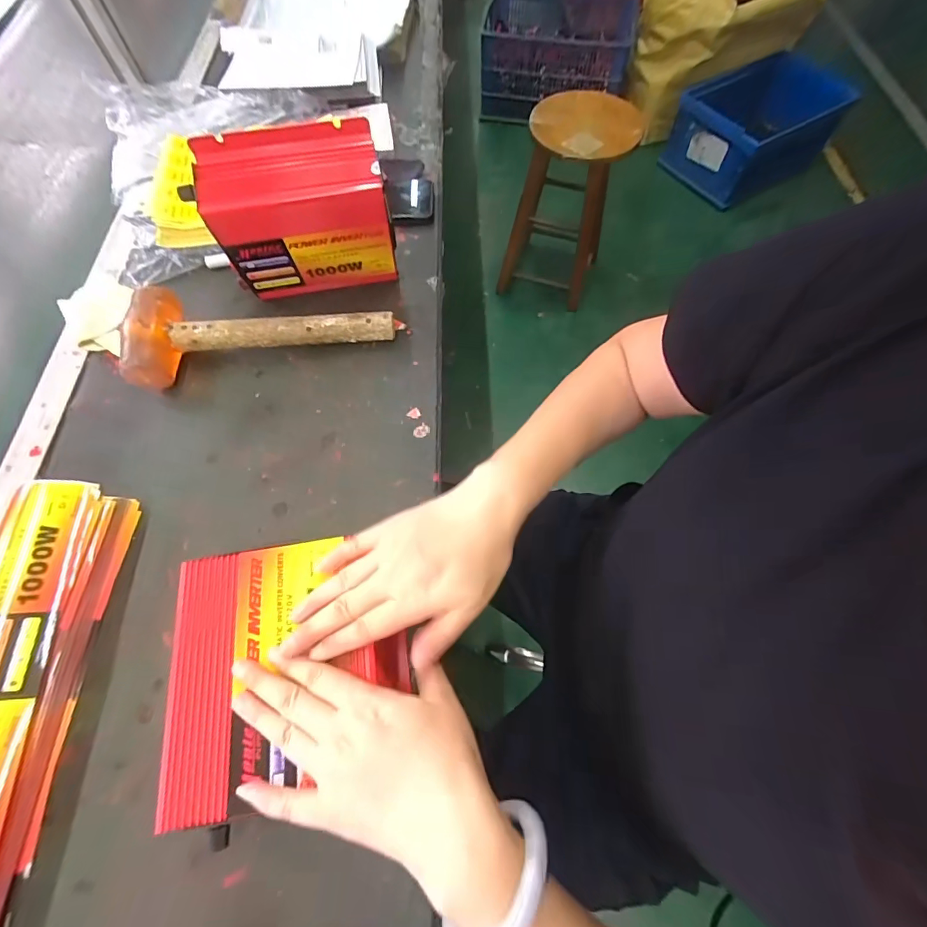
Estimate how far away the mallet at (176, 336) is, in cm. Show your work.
Edge pixels: (128, 309), (394, 338)
Real size ≈ 29.3 cm
Apparent size = √((394 - 128)² + (338 - 309)²) = 268 px
Focal length ≈ 440 px
Depth = focal length · real size / apparent size = 440 · 29.3 / 268 = 48.1 cm
